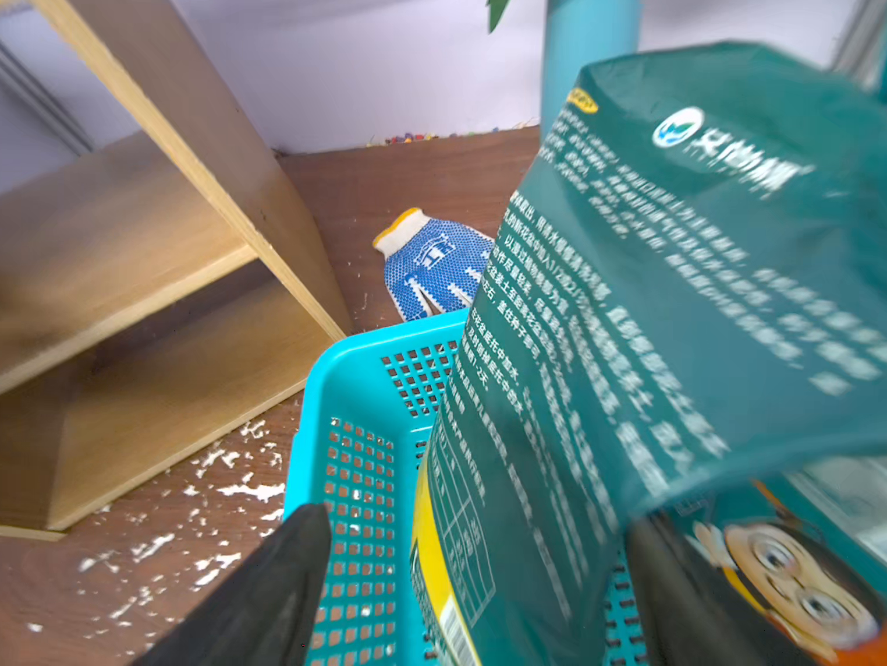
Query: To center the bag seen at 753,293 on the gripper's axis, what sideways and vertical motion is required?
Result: 5.7 centimeters to the right / 5.5 centimeters up
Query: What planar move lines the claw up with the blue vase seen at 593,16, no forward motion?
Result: 9.2 centimeters to the right / 14.0 centimeters up
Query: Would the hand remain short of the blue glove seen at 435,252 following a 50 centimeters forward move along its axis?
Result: No
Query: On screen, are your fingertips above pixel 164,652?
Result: Yes
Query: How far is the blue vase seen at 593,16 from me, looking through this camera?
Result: Approx. 29.5 centimeters
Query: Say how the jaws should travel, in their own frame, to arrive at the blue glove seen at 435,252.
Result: 4.3 centimeters to the left / 6.2 centimeters down / 38.2 centimeters forward
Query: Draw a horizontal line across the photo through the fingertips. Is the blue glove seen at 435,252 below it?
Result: No
